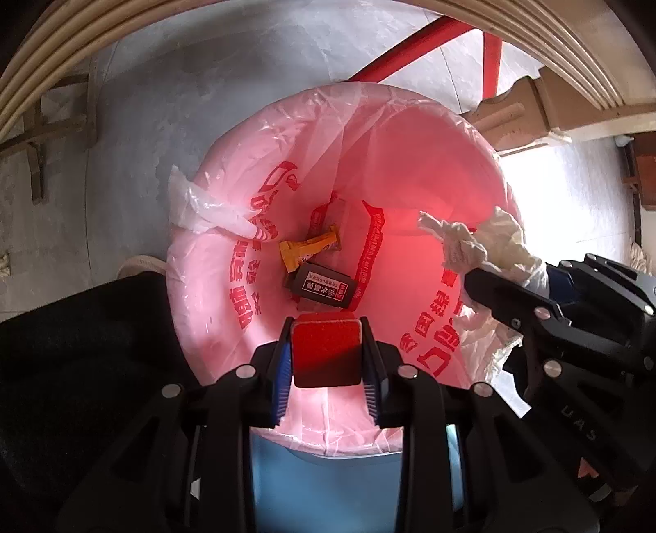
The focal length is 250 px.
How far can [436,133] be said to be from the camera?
149mm

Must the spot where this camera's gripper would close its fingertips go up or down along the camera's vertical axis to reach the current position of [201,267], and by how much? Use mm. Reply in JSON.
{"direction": "up", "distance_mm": 33}

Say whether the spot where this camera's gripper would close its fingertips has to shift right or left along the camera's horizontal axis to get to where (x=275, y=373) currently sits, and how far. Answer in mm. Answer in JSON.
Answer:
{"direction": "left", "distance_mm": 18}

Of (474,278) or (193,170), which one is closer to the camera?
(474,278)

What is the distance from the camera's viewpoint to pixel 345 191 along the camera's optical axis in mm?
315

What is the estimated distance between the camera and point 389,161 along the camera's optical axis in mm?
205

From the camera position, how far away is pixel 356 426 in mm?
171

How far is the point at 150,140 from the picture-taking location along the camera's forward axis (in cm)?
33.0

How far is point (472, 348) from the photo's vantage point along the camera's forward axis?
12.4cm

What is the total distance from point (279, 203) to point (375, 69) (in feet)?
0.987

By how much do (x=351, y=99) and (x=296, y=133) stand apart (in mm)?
40

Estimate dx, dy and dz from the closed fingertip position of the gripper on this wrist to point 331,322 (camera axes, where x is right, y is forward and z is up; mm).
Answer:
(1, -32, 11)

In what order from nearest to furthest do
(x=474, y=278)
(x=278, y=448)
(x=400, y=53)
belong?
(x=474, y=278) < (x=278, y=448) < (x=400, y=53)

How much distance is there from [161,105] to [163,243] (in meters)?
0.266

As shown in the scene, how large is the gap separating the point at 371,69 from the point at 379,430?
1.592 feet

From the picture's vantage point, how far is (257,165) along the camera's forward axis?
14.6cm

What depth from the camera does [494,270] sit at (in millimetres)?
106

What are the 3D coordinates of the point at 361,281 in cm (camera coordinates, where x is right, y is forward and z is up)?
(5.2, 39.1, -2.7)

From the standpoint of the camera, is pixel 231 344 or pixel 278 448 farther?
pixel 278 448

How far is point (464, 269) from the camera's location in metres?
0.121

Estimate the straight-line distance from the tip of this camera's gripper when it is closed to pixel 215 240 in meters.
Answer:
0.086

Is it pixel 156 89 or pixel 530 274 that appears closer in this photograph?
pixel 530 274

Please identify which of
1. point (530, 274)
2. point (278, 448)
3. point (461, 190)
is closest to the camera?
point (530, 274)

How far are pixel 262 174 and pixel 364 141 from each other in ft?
0.263

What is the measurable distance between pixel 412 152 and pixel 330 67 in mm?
342

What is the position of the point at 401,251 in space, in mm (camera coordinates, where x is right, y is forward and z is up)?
(97, 327, 17)

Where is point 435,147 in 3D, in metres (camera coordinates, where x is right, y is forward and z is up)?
(0.081, 0.163, 0.088)
